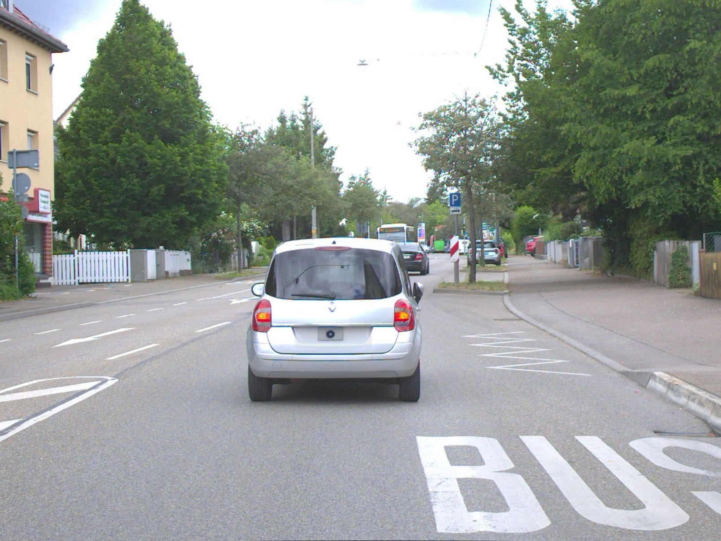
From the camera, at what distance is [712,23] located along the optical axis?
40.4 meters

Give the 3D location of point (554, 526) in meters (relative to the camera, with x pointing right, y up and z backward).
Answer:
(1.05, -1.38, -8.38)

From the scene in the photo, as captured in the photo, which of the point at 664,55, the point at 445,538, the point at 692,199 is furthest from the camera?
the point at 664,55

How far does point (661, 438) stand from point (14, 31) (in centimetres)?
4408

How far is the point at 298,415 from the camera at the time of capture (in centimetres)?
1365

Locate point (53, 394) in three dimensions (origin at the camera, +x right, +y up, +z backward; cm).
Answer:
(-317, -127, -1598)

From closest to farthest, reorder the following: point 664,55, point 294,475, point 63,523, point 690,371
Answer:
point 63,523, point 294,475, point 690,371, point 664,55

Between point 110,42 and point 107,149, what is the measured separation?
5.02 metres

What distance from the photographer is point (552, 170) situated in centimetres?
4317

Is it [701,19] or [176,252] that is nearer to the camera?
[701,19]

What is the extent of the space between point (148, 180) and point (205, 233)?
8.84 meters

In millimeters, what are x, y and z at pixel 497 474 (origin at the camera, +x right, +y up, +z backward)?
(907, -1340, -10195)

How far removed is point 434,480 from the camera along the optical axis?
10.0m

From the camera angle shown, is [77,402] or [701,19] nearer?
[77,402]

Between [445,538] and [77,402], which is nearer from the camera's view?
[445,538]

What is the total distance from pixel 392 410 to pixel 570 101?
30295 millimetres

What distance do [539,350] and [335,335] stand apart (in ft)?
27.6

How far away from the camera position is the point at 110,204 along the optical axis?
65.7m

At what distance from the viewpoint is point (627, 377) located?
17752mm

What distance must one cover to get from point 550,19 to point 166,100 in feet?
80.3

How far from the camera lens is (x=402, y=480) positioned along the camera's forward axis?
9.95 metres

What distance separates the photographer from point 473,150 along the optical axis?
43.8m

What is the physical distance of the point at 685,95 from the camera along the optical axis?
4637 centimetres
